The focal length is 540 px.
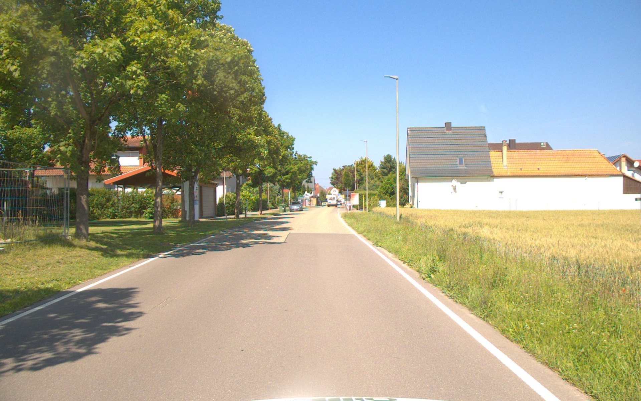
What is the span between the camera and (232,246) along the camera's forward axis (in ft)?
59.5

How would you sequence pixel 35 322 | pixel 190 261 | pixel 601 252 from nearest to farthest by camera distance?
1. pixel 35 322
2. pixel 601 252
3. pixel 190 261

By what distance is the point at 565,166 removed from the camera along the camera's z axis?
62949 mm

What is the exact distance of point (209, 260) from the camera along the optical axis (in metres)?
13.8

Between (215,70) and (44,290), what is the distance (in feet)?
32.1

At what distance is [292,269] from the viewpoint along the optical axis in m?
11.7

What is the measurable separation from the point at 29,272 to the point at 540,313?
990 centimetres

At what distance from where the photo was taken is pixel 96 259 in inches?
542

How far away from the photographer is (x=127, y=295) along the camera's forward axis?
8.93 m

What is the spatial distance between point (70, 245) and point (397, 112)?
20.3m

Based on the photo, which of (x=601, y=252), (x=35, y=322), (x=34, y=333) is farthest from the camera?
(x=601, y=252)

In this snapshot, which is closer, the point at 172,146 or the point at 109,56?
the point at 109,56

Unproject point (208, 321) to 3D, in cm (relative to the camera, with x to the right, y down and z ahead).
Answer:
(-151, 153, 696)

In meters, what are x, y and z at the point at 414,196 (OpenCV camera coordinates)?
(10.51, -0.08, 63.68)

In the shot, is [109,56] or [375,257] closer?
[109,56]

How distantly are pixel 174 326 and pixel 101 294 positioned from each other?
3.10 meters

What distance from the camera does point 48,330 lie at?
21.9 feet

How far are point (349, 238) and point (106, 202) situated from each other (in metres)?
27.2

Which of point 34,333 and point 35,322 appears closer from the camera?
point 34,333

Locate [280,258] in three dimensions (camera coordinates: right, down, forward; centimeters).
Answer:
(-117, 150, 1388)

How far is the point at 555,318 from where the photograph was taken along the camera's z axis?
6012 mm

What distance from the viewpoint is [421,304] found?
7.97 meters

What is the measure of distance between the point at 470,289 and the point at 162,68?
10527 millimetres
